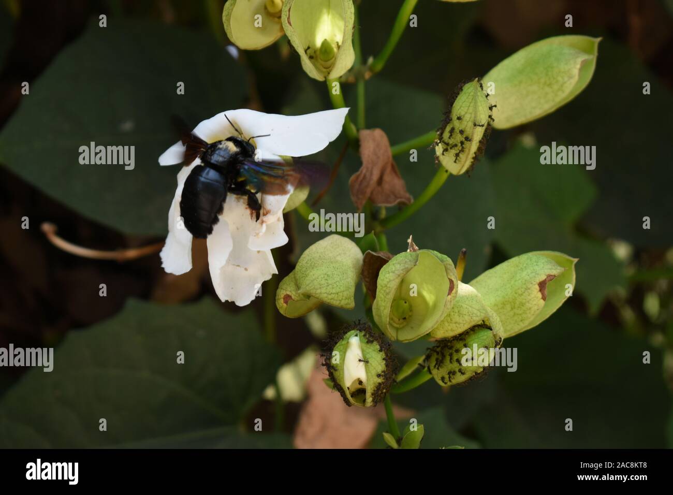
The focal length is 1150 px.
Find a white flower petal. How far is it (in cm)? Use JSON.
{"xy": [269, 124], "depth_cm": 28.8}
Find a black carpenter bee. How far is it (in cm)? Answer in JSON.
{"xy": [231, 178], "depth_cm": 29.2}
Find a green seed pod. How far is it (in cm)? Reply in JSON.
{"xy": [542, 78], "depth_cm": 30.8}
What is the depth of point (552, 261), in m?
0.29
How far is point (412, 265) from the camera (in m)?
0.27
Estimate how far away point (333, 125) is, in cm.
27.7
